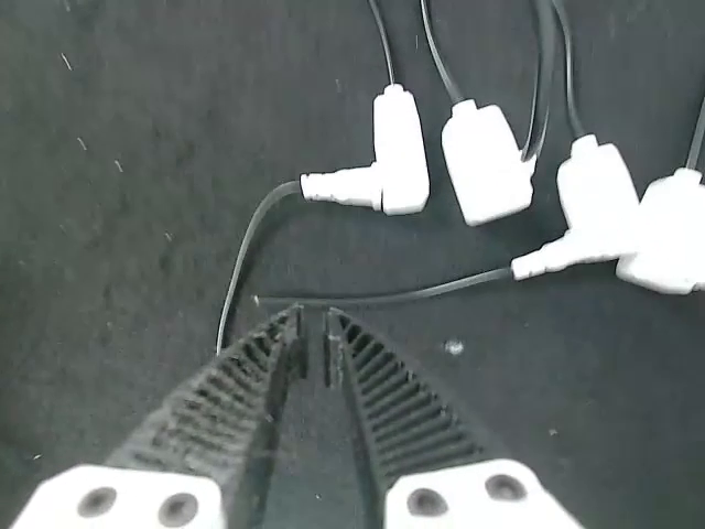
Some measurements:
<question>How far into the scene is the black counter at (111, 164), counting from the camera?
Options: 17.4in | 5.9in | 3.4in | 10.1in</question>
<answer>10.1in</answer>
<question>In this picture, how far from the camera is pixel (87, 244)?
Options: 10.1in | 21.0in</question>
<answer>10.1in</answer>
<question>Who's closer to the camera, pixel (628, 405) or pixel (432, 406)?
Options: pixel (628, 405) | pixel (432, 406)</question>
<answer>pixel (432, 406)</answer>
<question>Camera distance of pixel (403, 310)?
Options: 20.4in | 9.9in | 2.3in | 4.8in</question>
<answer>9.9in</answer>
<question>Pixel (38, 373) — depth?
Options: 19.7in | 10.1in | 5.1in | 38.5in</question>
<answer>10.1in</answer>
<question>I'd like the distance from the camera to pixel (134, 235).
Options: 5.2in | 19.7in | 10.1in | 2.6in</question>
<answer>10.1in</answer>
